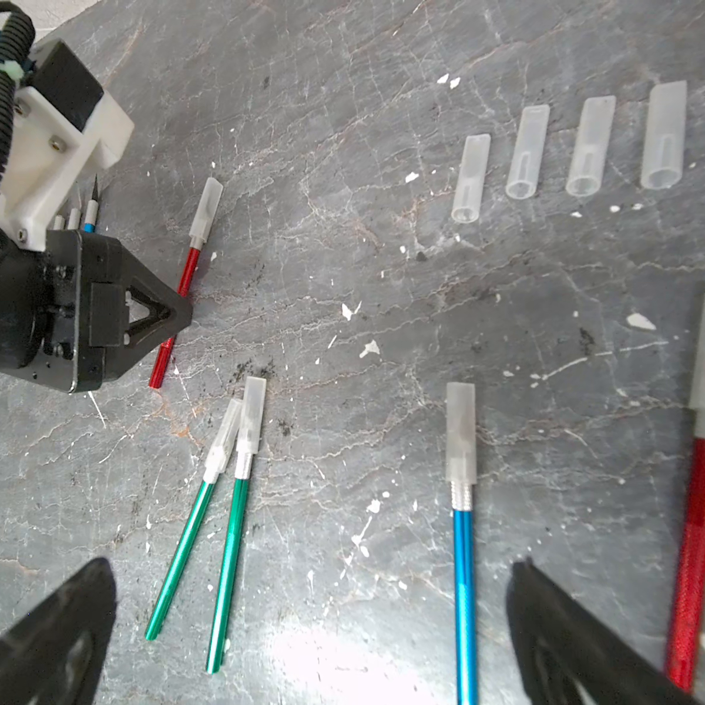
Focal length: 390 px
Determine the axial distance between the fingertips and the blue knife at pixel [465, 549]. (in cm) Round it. 5 cm.
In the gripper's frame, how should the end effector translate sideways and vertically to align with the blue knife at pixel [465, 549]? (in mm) Right by 61 mm; down by 53 mm.
